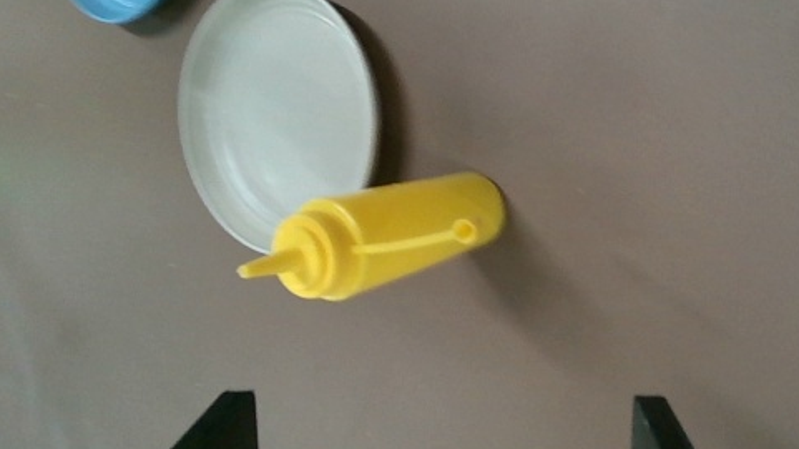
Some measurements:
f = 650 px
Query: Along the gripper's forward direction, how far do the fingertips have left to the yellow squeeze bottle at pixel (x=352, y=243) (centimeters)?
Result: approx. 12.3 cm
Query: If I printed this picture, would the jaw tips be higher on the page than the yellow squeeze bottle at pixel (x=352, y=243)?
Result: no
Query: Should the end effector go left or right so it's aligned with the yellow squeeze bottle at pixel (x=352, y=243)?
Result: left
